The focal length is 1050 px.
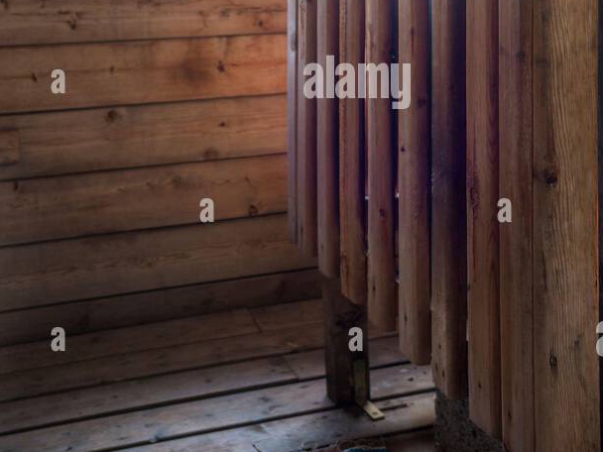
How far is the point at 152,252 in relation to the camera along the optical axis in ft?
10.2

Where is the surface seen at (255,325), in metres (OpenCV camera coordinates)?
(-0.13, 0.29, 3.12)

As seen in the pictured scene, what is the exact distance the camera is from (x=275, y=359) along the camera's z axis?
9.49 ft

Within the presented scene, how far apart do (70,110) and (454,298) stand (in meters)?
1.53

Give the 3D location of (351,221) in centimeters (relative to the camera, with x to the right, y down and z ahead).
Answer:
(11, -1, 219)

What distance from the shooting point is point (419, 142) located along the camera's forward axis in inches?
72.0

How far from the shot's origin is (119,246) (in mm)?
3074

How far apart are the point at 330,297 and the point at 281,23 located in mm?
937

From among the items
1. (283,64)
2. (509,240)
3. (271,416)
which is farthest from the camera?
(283,64)

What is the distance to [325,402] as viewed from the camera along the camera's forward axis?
261 centimetres

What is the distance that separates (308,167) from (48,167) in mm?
863

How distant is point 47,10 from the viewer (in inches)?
112

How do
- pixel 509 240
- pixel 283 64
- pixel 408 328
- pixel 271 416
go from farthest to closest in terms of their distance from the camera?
1. pixel 283 64
2. pixel 271 416
3. pixel 408 328
4. pixel 509 240

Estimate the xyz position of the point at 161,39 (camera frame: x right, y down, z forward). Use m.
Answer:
(-0.40, -0.53, 2.97)

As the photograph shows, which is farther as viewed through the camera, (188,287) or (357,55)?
(188,287)

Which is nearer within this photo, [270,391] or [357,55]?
[357,55]

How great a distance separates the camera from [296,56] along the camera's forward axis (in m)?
2.48

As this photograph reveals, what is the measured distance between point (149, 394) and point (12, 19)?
3.48 ft

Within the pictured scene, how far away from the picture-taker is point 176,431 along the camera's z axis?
98.1 inches

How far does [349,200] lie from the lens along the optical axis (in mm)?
2186

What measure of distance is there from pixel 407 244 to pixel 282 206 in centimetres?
133

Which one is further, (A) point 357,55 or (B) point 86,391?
(B) point 86,391

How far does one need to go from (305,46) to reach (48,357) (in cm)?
118
